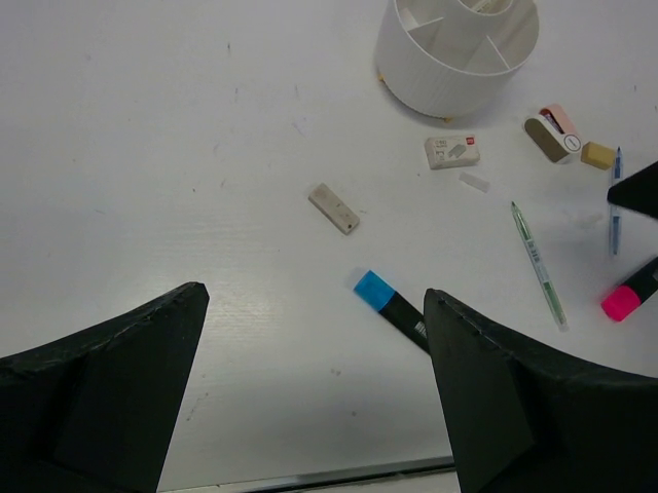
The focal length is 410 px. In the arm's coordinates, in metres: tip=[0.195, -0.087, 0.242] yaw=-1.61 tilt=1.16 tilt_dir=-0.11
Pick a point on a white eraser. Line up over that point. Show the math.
White eraser: pixel (453, 151)
Spot straight below the gripper: (279, 335)
Gap right in the image ≈ 0.176 m
Gap up in the image ≈ 0.194 m
Image right, in the arm's axes = (cos(yaw), sin(yaw)) = (cos(-1.61), sin(-1.61)) = (-0.039, -0.999)
Image up, in the arm's axes = (-sin(yaw), cos(yaw)) = (0.999, -0.039)
Move = gap right × image right + gap up × image up = 0.176 × (-0.039, -0.999) + 0.194 × (0.999, -0.039) = (0.187, -0.183) m
New position = tip + move = (0.195, -0.087) + (0.187, -0.183) = (0.382, -0.270) m
Distance to move = √(0.187² + (-0.183)²) = 0.262 m
Lined up to begin with (within 0.02 m)? 0.262 ≥ 0.02, so no
